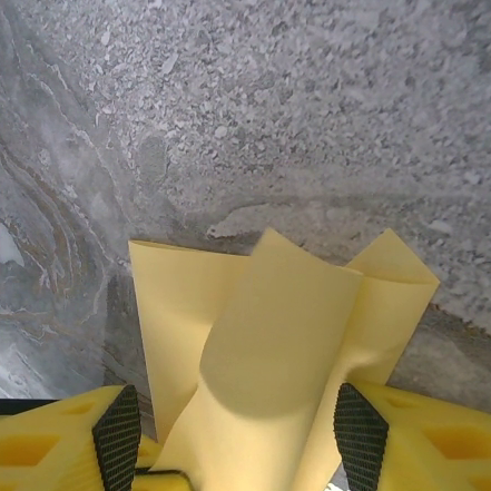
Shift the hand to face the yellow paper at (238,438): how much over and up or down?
Left: 0.1 cm, down: 0.8 cm.
